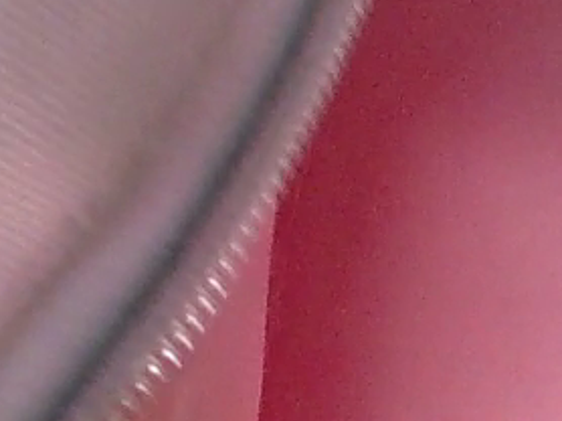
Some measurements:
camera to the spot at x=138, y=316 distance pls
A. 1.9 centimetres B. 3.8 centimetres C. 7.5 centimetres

C

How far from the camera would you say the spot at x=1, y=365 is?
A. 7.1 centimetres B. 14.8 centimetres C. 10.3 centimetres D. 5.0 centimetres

A

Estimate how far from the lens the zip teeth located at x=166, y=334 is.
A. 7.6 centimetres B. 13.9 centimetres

A

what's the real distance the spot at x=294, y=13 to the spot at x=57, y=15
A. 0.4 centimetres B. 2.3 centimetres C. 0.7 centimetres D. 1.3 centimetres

B

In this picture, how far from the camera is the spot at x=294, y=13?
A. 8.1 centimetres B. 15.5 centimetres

A

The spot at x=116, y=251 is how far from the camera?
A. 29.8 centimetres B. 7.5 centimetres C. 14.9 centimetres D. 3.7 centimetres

B

